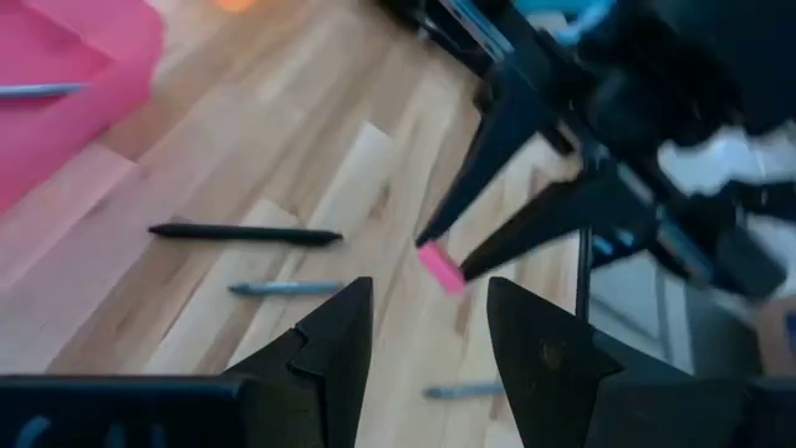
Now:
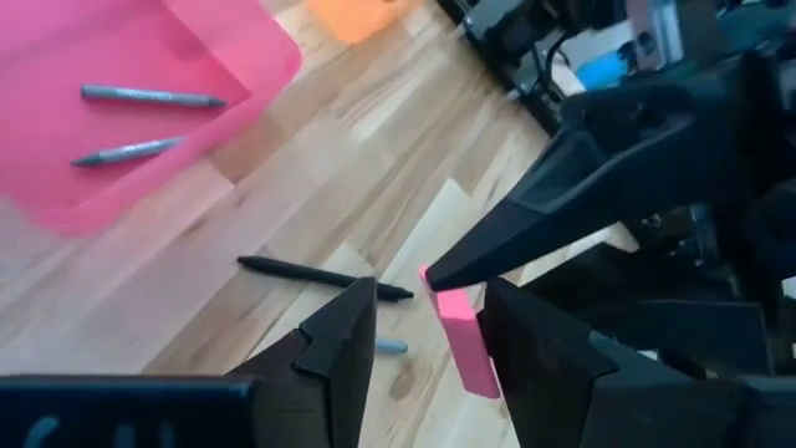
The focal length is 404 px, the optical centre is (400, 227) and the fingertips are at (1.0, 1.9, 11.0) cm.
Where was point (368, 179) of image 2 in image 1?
[279, 136]
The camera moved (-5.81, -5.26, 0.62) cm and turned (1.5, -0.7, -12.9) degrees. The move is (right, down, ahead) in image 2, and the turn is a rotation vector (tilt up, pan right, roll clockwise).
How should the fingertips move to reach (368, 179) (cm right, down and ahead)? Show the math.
Match in image 1: (279, 136)
Lens distortion: small
Corrected for the turn = (279, 136) rotated by (-1.5, 0.7, 12.9) degrees = (307, 123)
Parallax in x = 307 − 368 = -61 px
Pixels from centre = 307 − 400 = -93 px
Depth = (focal length × move right − pixels from centre × move ahead) / parallax = (404 × (-5.81) − (-93) × 0.62) / (-61) = (-2347.24 − (-57.66)) / (-61) = -2289.58 / (-61) = 37.5 cm
Right of the camera = (x − centre x) × depth / focal length = (368 − 400) × 37.5 / 404 = -3.0 cm
Down from the camera = (y − centre y) × depth / focal length = (179 − 227) × 37.5 / 404 = -4.5 cm
Offset = (right, down, depth) − fingertips = (-3.0, -4.5, 37.5) − (1.0, 1.9, 11.0) = (-4.0, -6.4, 26.5) cm
Is that point where the fingertips would close? no
